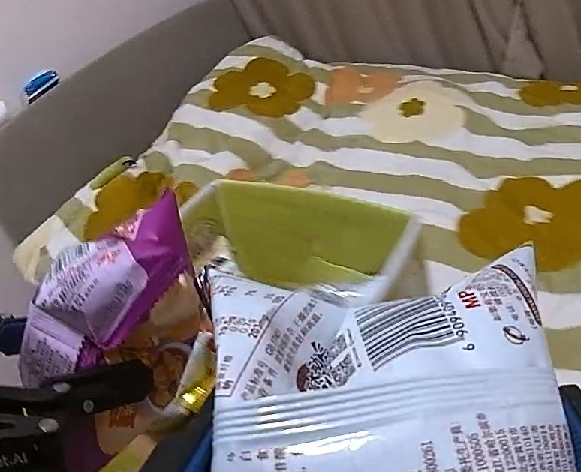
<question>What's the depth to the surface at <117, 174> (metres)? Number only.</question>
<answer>1.10</answer>
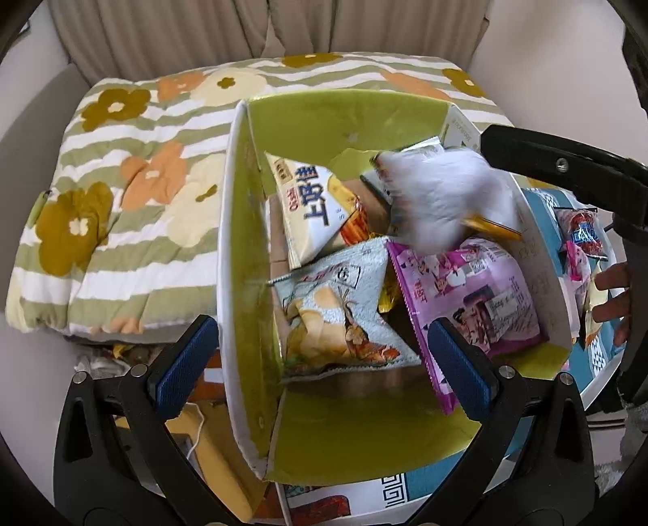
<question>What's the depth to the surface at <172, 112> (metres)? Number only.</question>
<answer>0.68</answer>
